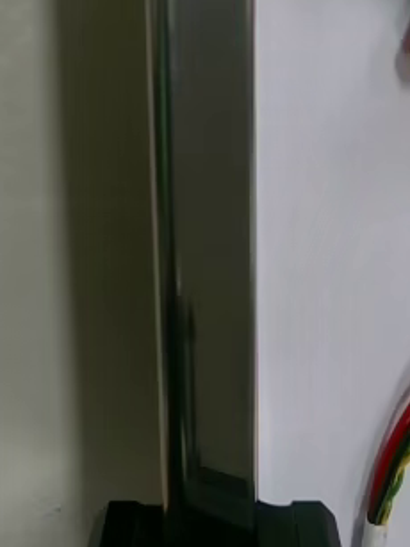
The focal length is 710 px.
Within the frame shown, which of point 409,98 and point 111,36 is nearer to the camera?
point 111,36

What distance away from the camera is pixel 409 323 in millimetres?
142

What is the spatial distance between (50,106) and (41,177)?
1.0 cm

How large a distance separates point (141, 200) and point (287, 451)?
0.203 feet

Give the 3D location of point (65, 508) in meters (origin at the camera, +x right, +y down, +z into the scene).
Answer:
(-0.023, 0.038, 0.121)

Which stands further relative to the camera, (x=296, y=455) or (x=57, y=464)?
(x=296, y=455)

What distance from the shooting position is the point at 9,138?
98 millimetres

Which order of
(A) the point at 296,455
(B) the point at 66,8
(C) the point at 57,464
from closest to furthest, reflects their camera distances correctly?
(B) the point at 66,8, (C) the point at 57,464, (A) the point at 296,455

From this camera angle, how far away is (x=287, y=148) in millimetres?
121

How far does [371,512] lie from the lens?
15.1 centimetres

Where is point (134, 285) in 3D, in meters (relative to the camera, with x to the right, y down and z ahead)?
(-0.011, 0.002, 0.113)

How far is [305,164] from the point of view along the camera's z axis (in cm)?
12.3

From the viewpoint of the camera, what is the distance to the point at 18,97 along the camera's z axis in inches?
3.81

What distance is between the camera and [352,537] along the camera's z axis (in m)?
0.154

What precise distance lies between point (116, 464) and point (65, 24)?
0.071 metres

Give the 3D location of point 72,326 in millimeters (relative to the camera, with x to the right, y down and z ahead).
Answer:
(-20, 8, 111)

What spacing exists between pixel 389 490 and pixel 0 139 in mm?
106

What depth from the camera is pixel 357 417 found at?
14.5 centimetres

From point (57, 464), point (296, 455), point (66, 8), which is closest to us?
point (66, 8)

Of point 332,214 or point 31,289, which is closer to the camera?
point 31,289

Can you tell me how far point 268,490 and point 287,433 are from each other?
0.48 inches

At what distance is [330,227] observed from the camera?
0.129 metres
